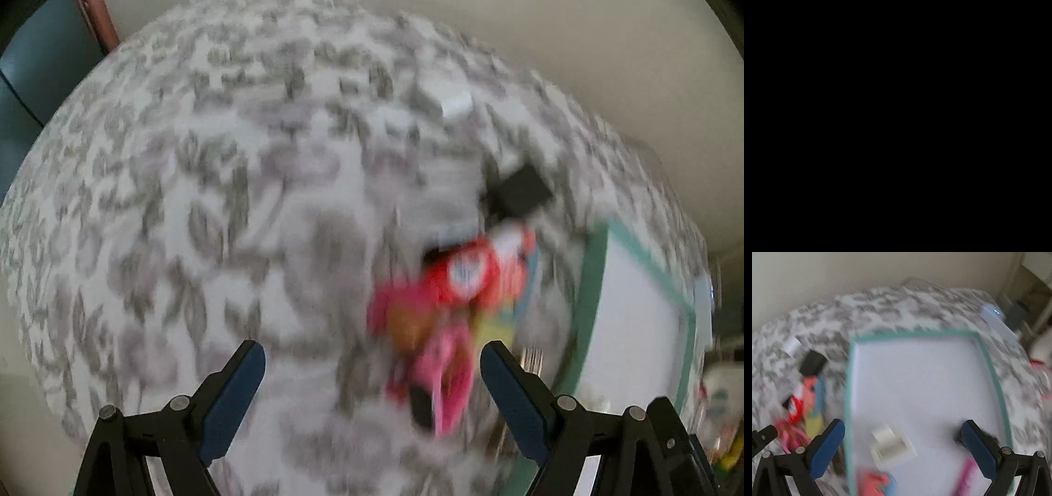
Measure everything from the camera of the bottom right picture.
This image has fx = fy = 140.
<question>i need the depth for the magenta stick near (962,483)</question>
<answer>about 139 millimeters</answer>
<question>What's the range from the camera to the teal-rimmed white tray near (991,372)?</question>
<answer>about 204 millimeters</answer>
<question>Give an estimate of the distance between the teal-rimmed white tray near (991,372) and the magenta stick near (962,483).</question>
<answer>about 179 millimeters</answer>
